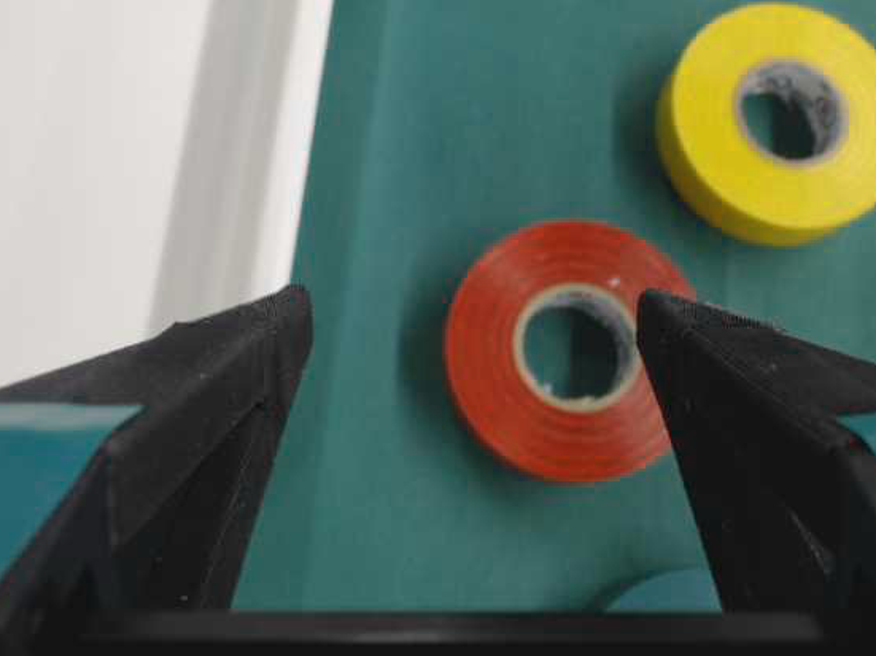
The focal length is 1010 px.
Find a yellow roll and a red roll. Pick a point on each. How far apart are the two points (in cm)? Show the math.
Yellow roll: at (797, 54), depth ~ 31.0 cm
Red roll: at (571, 262), depth ~ 28.5 cm
Difference across the image ~ 9.7 cm
Depth difference = 31.0 - 28.5 = 2.5 cm
Total distance = sqrt(difference across the image**2 + depth difference**2) = sqrt(9.7**2 + 2.5**2) = 10.0 cm
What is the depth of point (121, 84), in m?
0.301
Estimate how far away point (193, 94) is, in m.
0.303
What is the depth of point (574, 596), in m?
0.278
